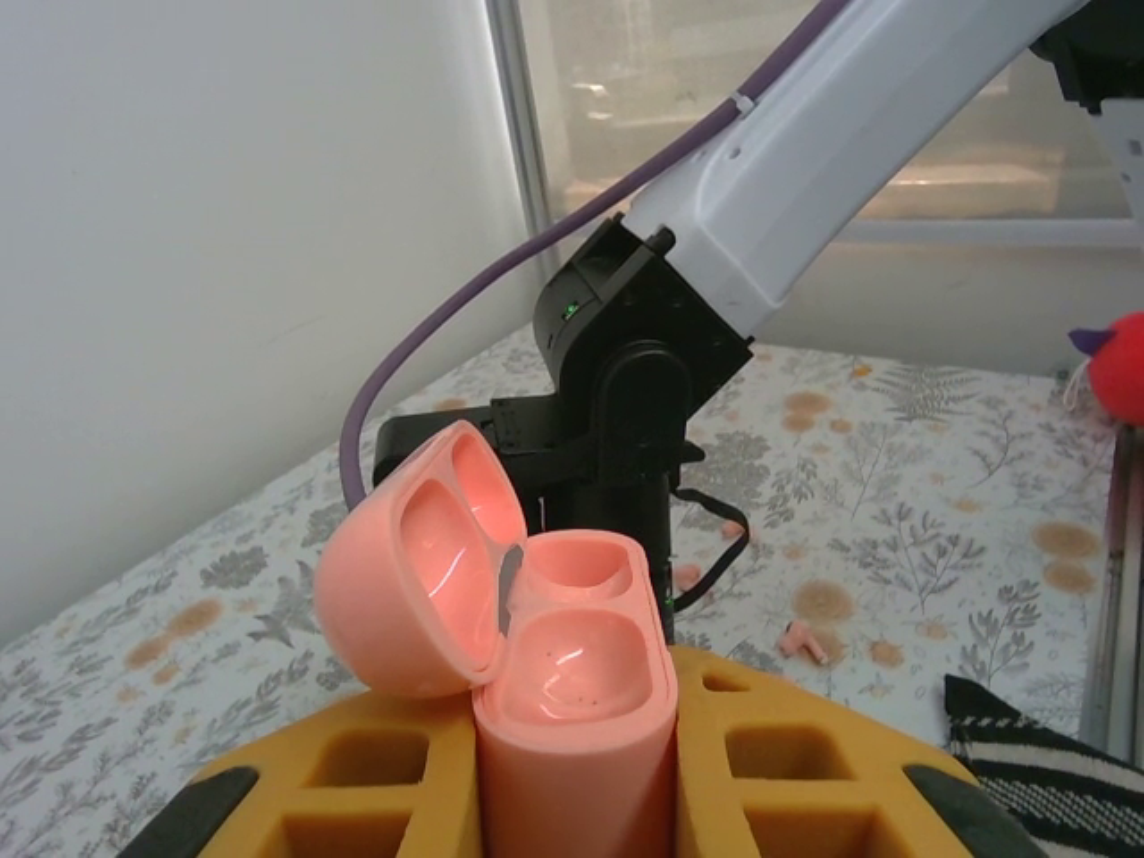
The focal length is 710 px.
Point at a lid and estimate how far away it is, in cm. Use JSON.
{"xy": [406, 572], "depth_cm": 7.0}
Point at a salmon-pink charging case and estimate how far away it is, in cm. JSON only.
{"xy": [578, 696], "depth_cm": 7.8}
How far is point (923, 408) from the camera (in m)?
0.664
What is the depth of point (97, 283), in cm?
61.7
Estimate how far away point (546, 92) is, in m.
0.948
